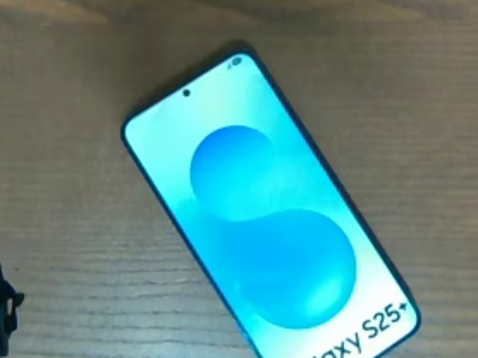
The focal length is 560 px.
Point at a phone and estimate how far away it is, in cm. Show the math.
Position in the image: (300, 271)
Opposite edges: (202, 267), (337, 180)
Size in pixels = sqrt((337 - 202)^2 + (267 - 180)^2) = 161 px
Physical size ≈ 7.4 cm
Distance from the camera = focal length * physical size / size in pixels = 560 * 7.4 / 161 = 25.7 cm
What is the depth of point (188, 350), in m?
0.261
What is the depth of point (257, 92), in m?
0.266
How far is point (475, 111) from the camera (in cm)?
28.2
